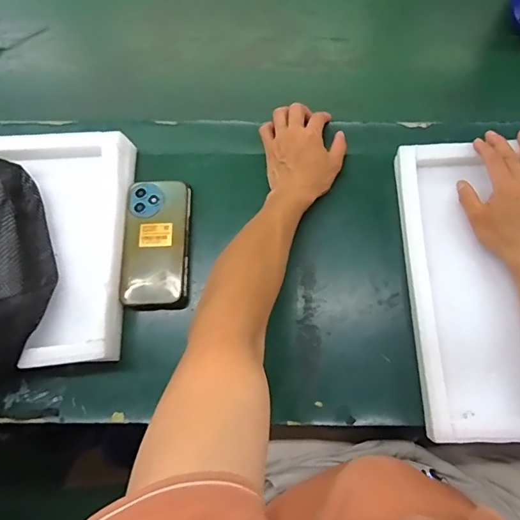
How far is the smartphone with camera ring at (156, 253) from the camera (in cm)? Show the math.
Edge pixels: (158, 181), (153, 308)
True size ≈ 16.0 cm
Size in pixels = sqrt((158 - 153)^2 + (308 - 181)^2) = 127 px
Focal length ≈ 440 px
Depth = focal length * true size / size in pixels = 440 * 16.0 / 127 = 55.4 cm
